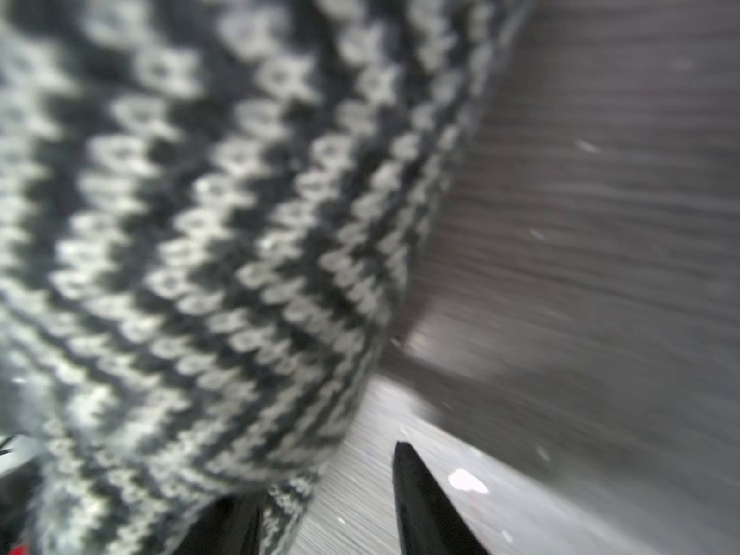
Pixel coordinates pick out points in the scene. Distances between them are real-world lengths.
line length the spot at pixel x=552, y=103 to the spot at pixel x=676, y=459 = 82 mm.
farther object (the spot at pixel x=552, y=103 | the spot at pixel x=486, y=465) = The spot at pixel x=486, y=465.
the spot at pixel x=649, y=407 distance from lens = 79 mm.
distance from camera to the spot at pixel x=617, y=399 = 81 mm.
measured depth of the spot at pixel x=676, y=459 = 80 mm.
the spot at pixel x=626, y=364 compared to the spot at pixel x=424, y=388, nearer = The spot at pixel x=626, y=364.
